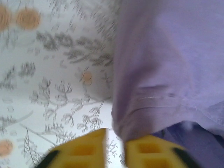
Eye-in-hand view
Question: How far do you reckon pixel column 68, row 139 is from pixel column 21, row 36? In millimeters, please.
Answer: About 144mm

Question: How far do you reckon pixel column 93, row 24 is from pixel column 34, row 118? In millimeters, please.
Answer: About 144mm

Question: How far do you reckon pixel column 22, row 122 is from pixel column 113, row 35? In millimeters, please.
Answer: About 162mm

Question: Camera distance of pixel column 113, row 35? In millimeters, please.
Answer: About 185mm

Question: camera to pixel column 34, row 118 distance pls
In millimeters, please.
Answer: About 171mm

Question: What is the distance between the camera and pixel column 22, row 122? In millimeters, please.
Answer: About 169mm

